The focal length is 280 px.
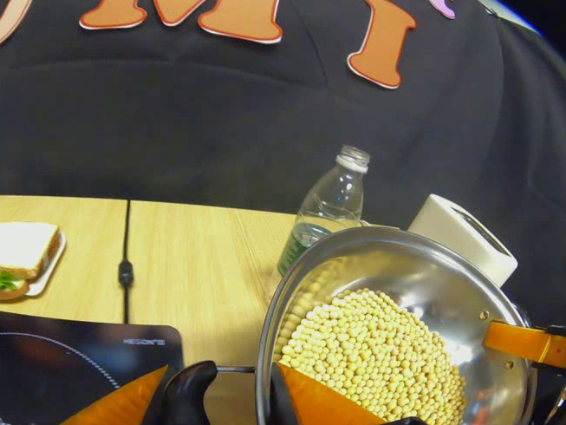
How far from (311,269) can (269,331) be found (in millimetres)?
54

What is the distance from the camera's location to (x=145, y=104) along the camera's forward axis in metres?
0.402

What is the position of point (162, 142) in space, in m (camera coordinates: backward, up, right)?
(-0.451, 0.149, -0.208)

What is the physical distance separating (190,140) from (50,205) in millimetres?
290

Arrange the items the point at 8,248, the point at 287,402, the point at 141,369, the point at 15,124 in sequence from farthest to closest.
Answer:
1. the point at 15,124
2. the point at 8,248
3. the point at 141,369
4. the point at 287,402

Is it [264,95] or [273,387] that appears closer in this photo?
[273,387]

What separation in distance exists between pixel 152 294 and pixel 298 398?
24.3 centimetres

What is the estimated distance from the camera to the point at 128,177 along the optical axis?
18.08 inches

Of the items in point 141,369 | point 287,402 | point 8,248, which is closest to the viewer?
point 287,402

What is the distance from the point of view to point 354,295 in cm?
19.1

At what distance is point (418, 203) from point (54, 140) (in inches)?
35.33

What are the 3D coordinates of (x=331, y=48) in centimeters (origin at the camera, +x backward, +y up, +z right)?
(-45.5, 36.9, 11.9)

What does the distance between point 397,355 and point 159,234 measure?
1.147 feet

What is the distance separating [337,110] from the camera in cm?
53.3

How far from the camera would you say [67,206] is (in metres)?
0.373

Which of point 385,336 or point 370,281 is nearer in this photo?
point 385,336

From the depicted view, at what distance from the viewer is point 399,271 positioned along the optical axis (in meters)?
0.201

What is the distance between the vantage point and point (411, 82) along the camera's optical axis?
545mm

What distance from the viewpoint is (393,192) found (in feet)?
2.290

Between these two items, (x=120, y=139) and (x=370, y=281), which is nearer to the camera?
(x=370, y=281)

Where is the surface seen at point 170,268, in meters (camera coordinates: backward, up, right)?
(-0.318, -0.079, -0.140)

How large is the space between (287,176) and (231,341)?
40.1cm

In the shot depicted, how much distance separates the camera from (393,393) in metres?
0.129
